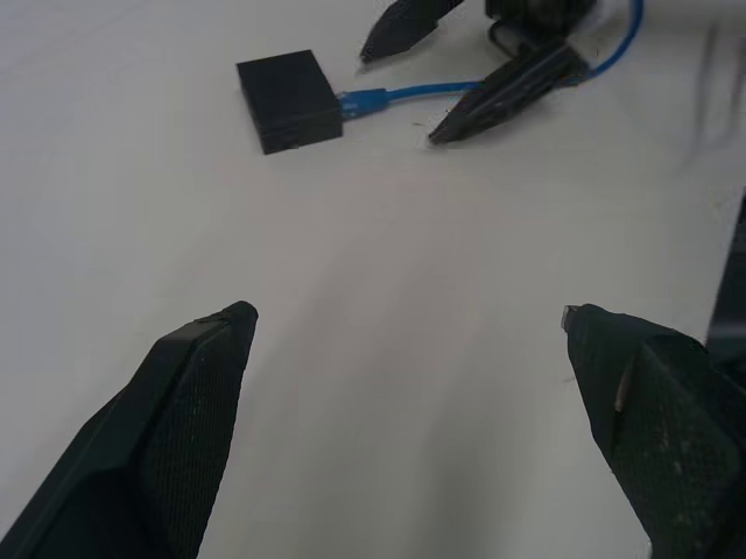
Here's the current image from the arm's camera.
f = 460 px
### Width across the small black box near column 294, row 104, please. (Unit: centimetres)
4.2 centimetres.

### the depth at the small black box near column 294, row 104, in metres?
0.230 metres.

